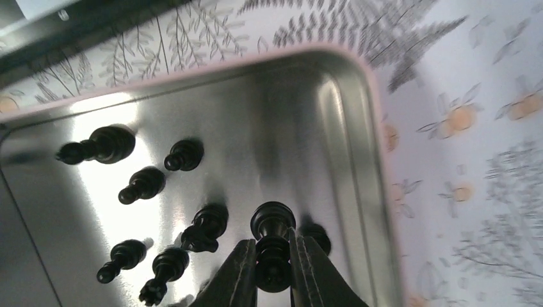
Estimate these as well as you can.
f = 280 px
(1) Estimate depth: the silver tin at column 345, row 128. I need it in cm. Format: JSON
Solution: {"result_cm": 14.3}
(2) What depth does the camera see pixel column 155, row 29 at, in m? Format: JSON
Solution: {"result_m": 0.134}
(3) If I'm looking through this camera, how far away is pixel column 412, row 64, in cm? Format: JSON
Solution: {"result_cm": 13.8}
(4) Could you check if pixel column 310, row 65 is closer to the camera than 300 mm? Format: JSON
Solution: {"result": true}
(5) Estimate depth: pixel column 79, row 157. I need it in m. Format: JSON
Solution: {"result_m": 0.111}
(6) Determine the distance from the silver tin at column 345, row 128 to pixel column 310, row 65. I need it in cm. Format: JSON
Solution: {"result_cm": 3.6}
